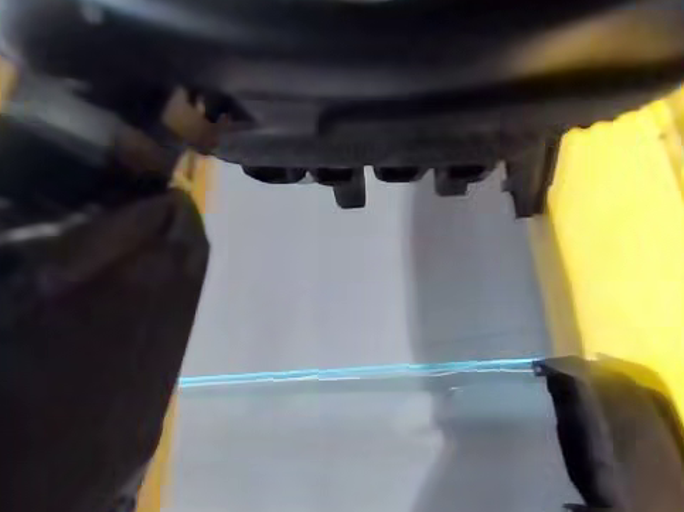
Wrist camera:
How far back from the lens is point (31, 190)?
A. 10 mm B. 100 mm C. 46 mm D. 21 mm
C
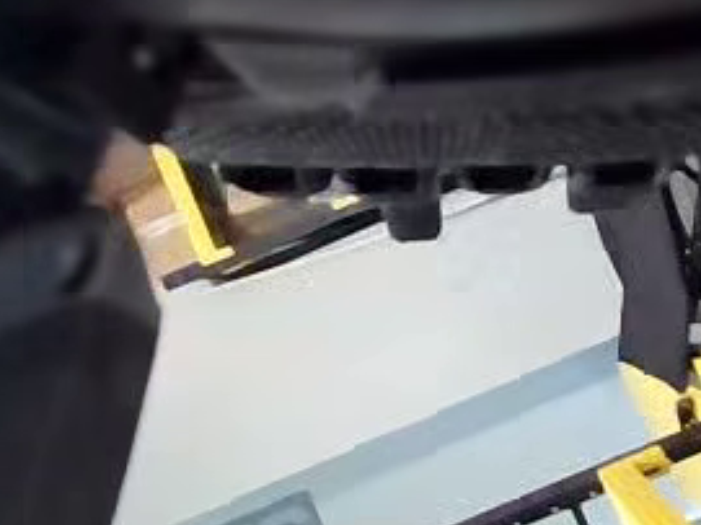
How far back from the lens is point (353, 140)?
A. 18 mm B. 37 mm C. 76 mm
C
